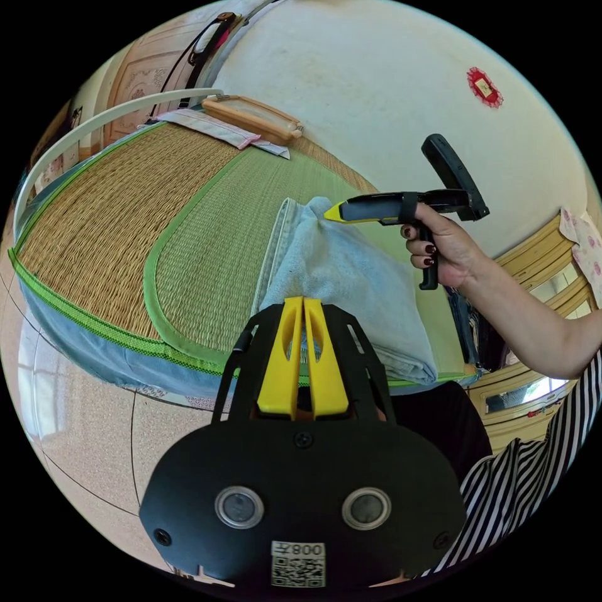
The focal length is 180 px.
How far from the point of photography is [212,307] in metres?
0.23

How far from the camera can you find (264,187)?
425mm

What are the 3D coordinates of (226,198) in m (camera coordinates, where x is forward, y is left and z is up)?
(0.336, 0.166, 0.227)

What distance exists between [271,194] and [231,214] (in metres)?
0.16

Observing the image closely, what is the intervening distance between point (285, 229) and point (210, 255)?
5.83 inches

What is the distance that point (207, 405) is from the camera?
73.9 cm

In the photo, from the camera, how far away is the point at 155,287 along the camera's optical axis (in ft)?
0.64

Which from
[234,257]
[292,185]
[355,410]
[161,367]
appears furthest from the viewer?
[292,185]

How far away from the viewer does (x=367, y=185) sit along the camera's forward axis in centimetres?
100.7

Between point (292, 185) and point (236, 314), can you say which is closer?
point (236, 314)

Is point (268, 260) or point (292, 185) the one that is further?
point (292, 185)

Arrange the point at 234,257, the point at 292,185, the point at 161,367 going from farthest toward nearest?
the point at 292,185, the point at 234,257, the point at 161,367

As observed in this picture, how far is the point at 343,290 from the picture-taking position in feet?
1.07

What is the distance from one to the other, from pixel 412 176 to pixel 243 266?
1428 mm

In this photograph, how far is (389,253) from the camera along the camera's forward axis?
64.4 cm

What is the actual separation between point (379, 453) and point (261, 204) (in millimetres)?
463

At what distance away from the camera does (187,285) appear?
0.22 m

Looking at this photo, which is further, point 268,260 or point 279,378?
point 268,260

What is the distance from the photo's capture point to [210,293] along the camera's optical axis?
0.794 ft

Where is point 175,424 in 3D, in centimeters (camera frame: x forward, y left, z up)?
(60.6, 62.6, -60.1)

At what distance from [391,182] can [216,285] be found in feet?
4.68

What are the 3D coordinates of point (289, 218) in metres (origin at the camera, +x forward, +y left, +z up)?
(0.341, 0.023, 0.168)

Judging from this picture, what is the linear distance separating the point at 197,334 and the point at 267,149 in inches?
27.62
